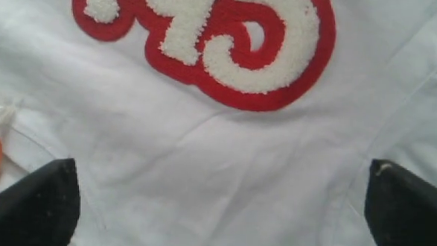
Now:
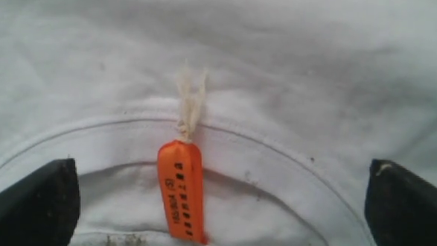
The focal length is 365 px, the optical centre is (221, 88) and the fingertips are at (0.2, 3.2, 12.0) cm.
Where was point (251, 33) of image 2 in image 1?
[52, 80]
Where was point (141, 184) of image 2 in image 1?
out of view
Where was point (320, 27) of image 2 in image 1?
[88, 90]
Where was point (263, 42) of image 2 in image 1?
[58, 88]
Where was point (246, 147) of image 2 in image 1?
[34, 149]
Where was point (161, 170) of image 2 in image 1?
out of view
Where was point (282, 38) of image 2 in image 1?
[68, 89]
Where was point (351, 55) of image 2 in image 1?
[102, 111]
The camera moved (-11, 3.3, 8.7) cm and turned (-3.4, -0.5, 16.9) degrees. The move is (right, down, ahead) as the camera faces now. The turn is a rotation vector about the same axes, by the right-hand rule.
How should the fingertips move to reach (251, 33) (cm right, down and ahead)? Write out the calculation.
Match in image 1: (52, 80)
Lens distortion: small
Without the rotation = (52, 80) rotated by (3.4, 0.5, -16.9) degrees = (58, 108)
Parallax in x = 58 - 251 = -193 px
Pixels from centre = 58 - 221 = -163 px
Depth = (focal length * move right - pixels from centre * move ahead) / parallax = (365 * (-11) - (-163) * 8.7) / (-193) = (-4015 - (-1418.1)) / (-193) = -2596.9 / (-193) = 13.5 cm
Right of the camera = (x - centre x) * depth / focal length = (251 - 221) * 13.5 / 365 = 1.1 cm
Down from the camera = (y - centre y) * depth / focal length = (33 - 88) * 13.5 / 365 = -2.0 cm
Offset = (right, down, depth) - fingertips = (1.1, -2.0, 13.5) - (0.2, 3.2, 12.0) = (0.9, -5.2, 1.5) cm
Between the fingers? no
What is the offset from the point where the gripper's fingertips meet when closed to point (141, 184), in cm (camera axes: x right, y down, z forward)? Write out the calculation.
Match in image 1: out of view, so can't triangulate
Estimated depth ~ 15.6 cm
Right of the camera = (x - centre x) * depth / focal length = (141 - 221) * 15.6 / 365 = -3.4 cm
Down from the camera = (y - centre y) * depth / focal length = (184 - 88) * 15.6 / 365 = 4.1 cm
Offset = (right, down, depth) - fingertips = (-3.4, 4.1, 15.6) - (0.2, 3.2, 12.0) = (-3.6, 0.9, 3.6) cm
Between the fingers? no
